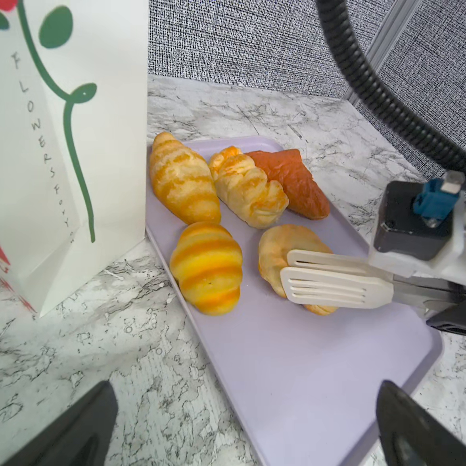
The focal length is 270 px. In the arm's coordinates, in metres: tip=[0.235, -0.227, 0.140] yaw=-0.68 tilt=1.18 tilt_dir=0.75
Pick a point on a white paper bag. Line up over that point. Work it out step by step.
White paper bag: pixel (0, 94)
Going straight down, the gripper lands at: (181, 440)
Gap right in the image ≈ -0.114 m
Gap up in the image ≈ 0.098 m
Image right, in the arm's axes = (cos(yaw), sin(yaw)) = (cos(-0.68), sin(-0.68)) = (0.778, -0.629)
Image up, in the arm's axes = (-sin(yaw), cos(yaw)) = (0.629, 0.778)
Move = gap right × image right + gap up × image up = -0.114 × (0.778, -0.629) + 0.098 × (0.629, 0.778) = (-0.027, 0.148) m
New position = tip + move = (0.235, -0.227) + (-0.027, 0.148) = (0.208, -0.079) m
Distance to move = √((-0.027)² + 0.148²) = 0.150 m
Lined up to begin with (within 0.02 m)? 0.150 ≥ 0.02, so no
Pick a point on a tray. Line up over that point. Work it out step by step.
Tray: pixel (302, 367)
Going straight down, the gripper lands at: (181, 440)
Gap right in the image ≈ 0.105 m
Gap up in the image ≈ 0.055 m
Image right, in the arm's axes = (cos(yaw), sin(yaw)) = (cos(-0.68), sin(-0.68)) = (0.778, -0.629)
Image up, in the arm's axes = (-sin(yaw), cos(yaw)) = (0.629, 0.778)
Move = gap right × image right + gap up × image up = 0.105 × (0.778, -0.629) + 0.055 × (0.629, 0.778) = (0.116, -0.023) m
New position = tip + move = (0.235, -0.227) + (0.116, -0.023) = (0.351, -0.250) m
Distance to move = √(0.116² + (-0.023)²) = 0.118 m
Lined up to begin with (within 0.02 m)? 0.118 ≥ 0.02, so no
